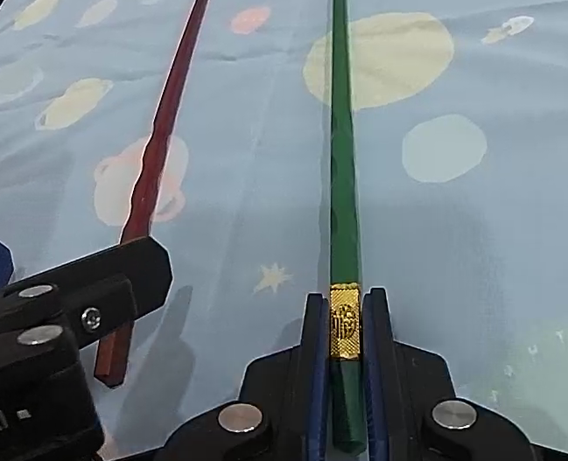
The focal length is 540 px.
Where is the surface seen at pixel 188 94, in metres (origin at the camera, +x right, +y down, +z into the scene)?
(-0.038, -0.053, 0.208)

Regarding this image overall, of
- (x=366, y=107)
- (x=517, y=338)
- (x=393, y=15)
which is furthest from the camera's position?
(x=393, y=15)

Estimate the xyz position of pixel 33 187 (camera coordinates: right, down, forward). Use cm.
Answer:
(-10.9, -1.6, 21.7)

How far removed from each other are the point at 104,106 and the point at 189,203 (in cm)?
8.8

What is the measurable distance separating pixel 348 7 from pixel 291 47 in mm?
29

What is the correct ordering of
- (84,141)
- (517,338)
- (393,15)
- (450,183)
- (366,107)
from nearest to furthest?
1. (517,338)
2. (450,183)
3. (366,107)
4. (393,15)
5. (84,141)

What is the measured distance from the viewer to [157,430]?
0.134 m

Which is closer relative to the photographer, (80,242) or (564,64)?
(564,64)

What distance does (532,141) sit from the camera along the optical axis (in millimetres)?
137

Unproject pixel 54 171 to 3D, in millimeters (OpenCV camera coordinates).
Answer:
(-99, -23, 217)

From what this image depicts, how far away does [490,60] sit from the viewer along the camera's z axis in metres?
0.159

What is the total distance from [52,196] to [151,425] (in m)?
0.113

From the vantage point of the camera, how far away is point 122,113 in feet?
0.724

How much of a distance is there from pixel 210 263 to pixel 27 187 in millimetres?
113

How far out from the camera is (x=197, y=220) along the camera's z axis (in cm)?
16.9

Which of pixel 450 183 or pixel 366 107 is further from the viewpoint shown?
pixel 366 107

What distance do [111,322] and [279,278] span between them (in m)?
0.049

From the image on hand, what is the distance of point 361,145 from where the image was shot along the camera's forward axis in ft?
0.525

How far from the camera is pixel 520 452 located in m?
0.065

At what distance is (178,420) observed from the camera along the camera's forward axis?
0.133 meters

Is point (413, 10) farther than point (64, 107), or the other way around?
point (64, 107)

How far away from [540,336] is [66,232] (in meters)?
0.162

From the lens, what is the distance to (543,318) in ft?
0.367
